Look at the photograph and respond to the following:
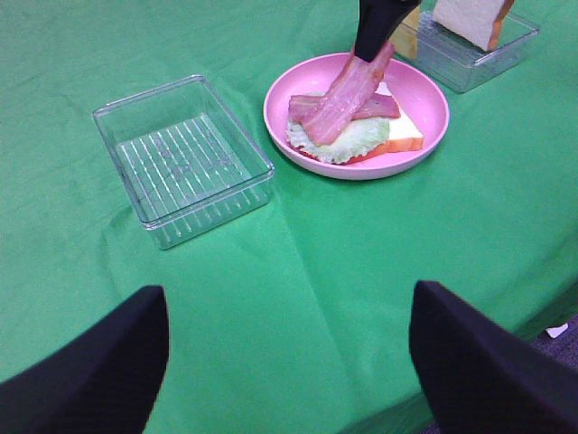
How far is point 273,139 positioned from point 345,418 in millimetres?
281

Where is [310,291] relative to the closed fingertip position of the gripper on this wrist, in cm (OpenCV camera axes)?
(2.1, 5.2, 27.4)

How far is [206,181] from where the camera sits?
19.10 inches

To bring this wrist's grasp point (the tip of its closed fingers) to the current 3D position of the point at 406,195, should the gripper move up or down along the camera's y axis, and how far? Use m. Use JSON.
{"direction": "up", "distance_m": 0.033}

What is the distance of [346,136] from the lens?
1.594 feet

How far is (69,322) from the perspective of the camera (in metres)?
0.38

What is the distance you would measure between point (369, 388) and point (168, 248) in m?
0.22

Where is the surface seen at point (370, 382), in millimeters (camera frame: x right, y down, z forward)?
(64, 142, 344)

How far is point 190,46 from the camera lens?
2.188 ft

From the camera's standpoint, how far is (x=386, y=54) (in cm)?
46.7

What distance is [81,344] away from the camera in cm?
8.6

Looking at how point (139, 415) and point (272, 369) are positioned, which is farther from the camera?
point (272, 369)

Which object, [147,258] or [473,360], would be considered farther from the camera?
[147,258]

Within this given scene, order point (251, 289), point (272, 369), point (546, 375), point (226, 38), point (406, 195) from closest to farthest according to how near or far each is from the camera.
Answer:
point (546, 375)
point (272, 369)
point (251, 289)
point (406, 195)
point (226, 38)

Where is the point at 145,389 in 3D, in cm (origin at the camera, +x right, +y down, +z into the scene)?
(-3.2, 4.4, 10.3)

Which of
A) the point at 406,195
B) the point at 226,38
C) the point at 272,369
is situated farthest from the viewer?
the point at 226,38

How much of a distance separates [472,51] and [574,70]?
5.14 inches

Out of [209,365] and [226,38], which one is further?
[226,38]

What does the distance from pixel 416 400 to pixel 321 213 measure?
0.18 m

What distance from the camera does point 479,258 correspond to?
0.41 metres

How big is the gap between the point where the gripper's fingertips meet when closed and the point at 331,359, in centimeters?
25.7

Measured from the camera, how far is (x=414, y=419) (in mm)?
365

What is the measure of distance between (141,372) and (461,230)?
0.39m

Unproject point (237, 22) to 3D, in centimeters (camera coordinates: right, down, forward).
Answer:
(-7.8, -27.7, 70.8)

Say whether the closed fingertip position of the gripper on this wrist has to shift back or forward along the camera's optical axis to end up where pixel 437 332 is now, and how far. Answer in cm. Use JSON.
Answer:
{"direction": "back", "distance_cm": 1.8}

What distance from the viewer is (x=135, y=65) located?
63.8 centimetres

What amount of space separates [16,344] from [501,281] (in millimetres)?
417
